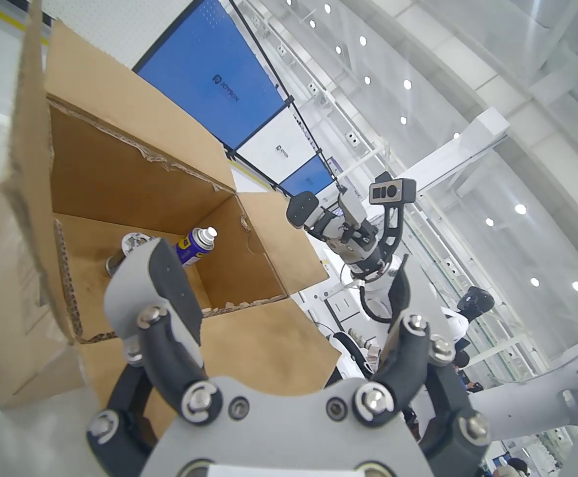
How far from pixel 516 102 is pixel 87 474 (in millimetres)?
5573

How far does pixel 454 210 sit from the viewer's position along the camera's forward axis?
5.881 metres

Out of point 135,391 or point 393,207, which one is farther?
point 393,207

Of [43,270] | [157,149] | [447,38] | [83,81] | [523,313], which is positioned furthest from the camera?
[523,313]

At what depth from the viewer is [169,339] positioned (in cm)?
7.3

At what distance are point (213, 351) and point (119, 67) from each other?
1.226 ft

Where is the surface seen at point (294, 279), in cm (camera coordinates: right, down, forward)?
(1.0, 7.4, 42.3)

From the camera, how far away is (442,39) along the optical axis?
12.772ft

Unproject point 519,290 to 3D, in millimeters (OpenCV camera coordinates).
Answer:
(5381, 1201, 5066)

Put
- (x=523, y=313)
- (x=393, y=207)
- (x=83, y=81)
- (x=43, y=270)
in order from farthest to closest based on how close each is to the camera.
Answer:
(x=523, y=313) → (x=393, y=207) → (x=83, y=81) → (x=43, y=270)

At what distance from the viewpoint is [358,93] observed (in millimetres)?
5973

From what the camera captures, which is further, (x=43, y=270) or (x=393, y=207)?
(x=393, y=207)

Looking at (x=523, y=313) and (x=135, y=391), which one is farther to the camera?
(x=523, y=313)

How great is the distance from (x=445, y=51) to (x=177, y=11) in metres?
4.446

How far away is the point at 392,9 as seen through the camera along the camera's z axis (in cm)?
417.2

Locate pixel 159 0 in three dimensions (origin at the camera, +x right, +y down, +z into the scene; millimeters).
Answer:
(-971, -1773, 1620)

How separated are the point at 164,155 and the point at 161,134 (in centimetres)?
3.3

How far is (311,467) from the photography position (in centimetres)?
4.6

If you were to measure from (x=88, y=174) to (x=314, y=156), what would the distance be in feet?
13.986

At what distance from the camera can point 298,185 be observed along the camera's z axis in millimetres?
4892

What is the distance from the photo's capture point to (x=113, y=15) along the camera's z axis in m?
1.568

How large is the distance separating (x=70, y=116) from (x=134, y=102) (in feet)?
0.312

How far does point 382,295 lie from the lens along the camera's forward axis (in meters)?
0.351
